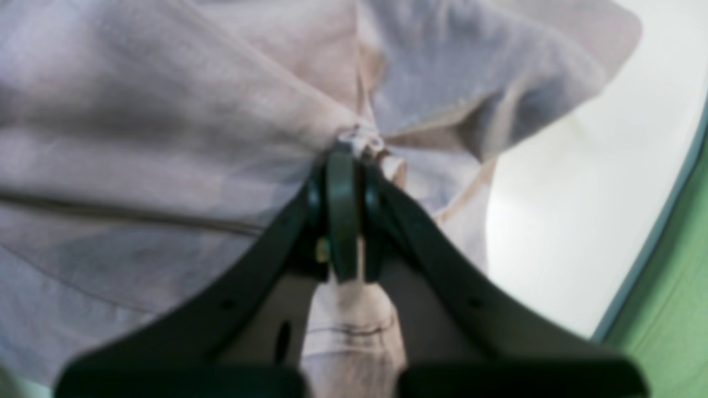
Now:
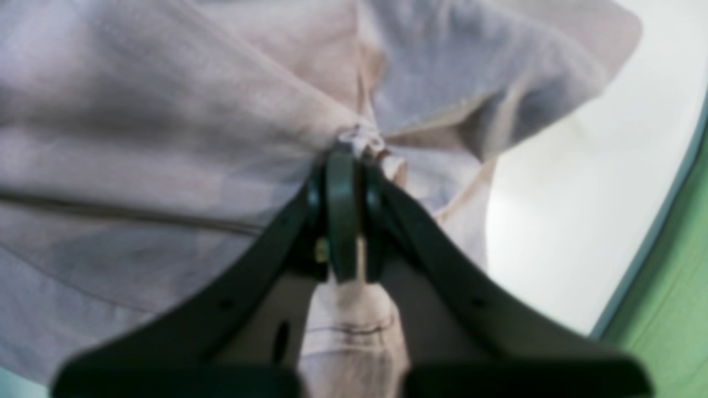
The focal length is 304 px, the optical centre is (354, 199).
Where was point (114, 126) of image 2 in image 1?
moved
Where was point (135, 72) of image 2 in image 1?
moved
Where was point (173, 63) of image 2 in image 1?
moved
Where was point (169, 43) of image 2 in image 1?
moved
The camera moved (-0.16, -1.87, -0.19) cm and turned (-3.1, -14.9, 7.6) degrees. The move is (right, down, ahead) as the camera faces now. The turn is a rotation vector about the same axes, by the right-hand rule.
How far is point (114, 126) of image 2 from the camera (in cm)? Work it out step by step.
In image 1: it moved, so can't triangulate
Depth by eye ≈ 10.5 cm
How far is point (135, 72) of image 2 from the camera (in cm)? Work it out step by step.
In image 1: it moved, so can't triangulate
Depth by eye ≈ 10.0 cm
